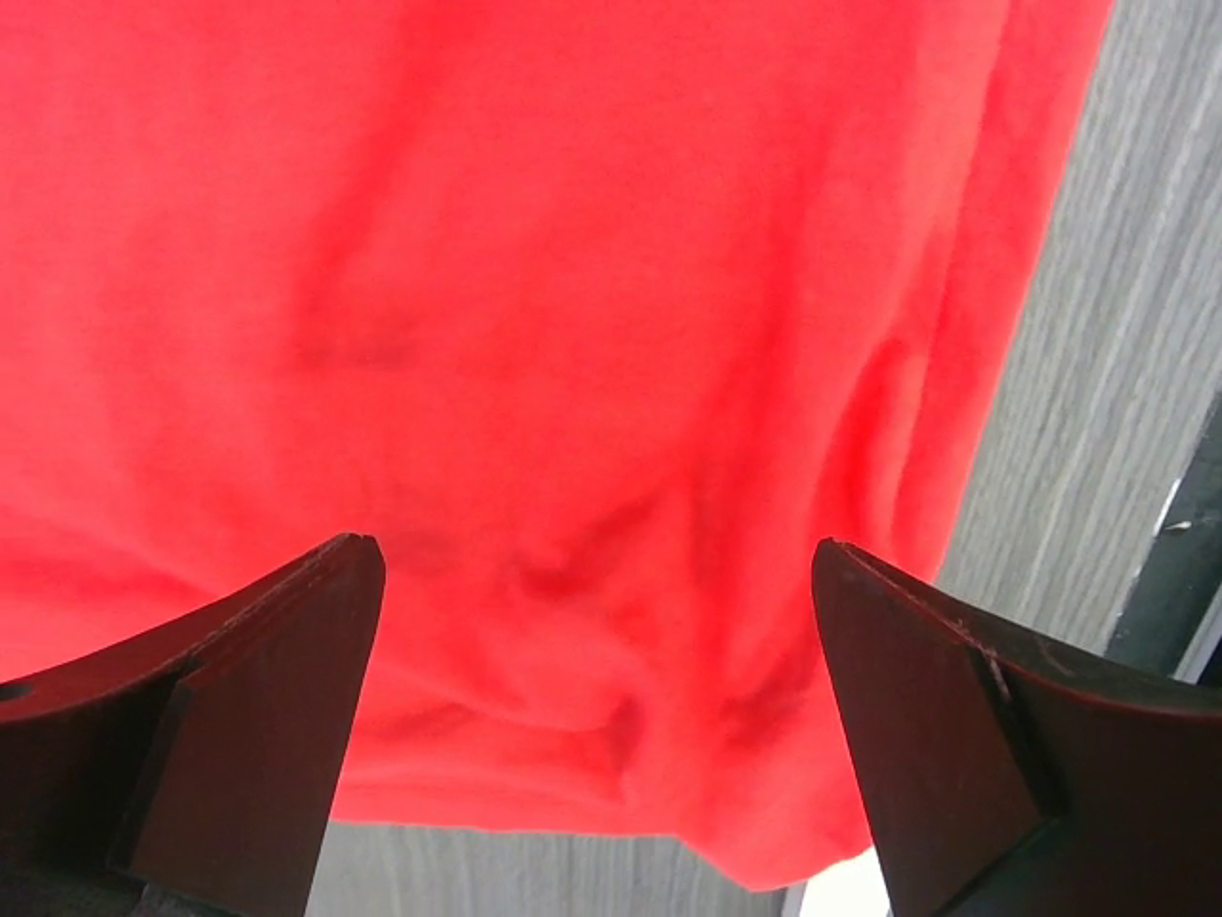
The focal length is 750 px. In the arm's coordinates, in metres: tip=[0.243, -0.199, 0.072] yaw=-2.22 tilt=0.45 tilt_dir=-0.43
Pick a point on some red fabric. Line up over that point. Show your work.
Red fabric: pixel (600, 304)
Spot straight below the gripper: (618, 444)
Gap right in the picture ≈ -0.006 m
Gap up in the picture ≈ 0.037 m
Picture right, in the arm's axes = (cos(yaw), sin(yaw)) = (cos(-2.22), sin(-2.22)) = (-0.605, -0.797)
Picture up, in the arm's axes = (-sin(yaw), cos(yaw)) = (0.797, -0.605)
Move = gap right · picture right + gap up · picture up = -0.006 · (-0.605, -0.797) + 0.037 · (0.797, -0.605) = (0.033, -0.018) m
Goal = tip + move = (0.243, -0.199) + (0.033, -0.018) = (0.276, -0.217) m
Length of the move = √(0.033² + (-0.018)²) = 0.038 m
Lined up before moving (within 0.02 m)? 0.038 ≥ 0.02, so no
